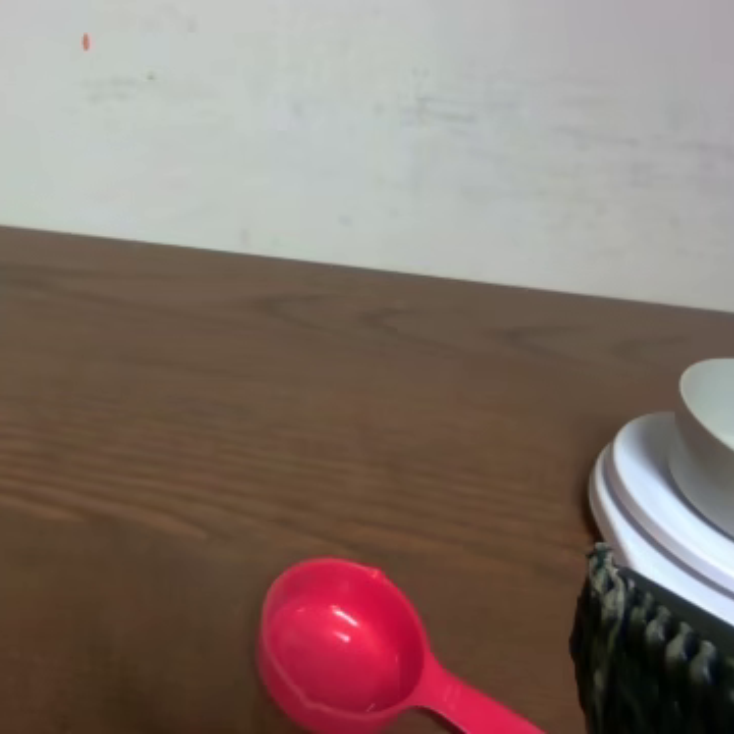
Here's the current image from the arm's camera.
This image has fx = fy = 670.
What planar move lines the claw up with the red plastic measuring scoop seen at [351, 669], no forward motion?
3 cm to the right, then 15 cm down.
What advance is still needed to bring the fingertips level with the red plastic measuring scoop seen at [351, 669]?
11 cm.
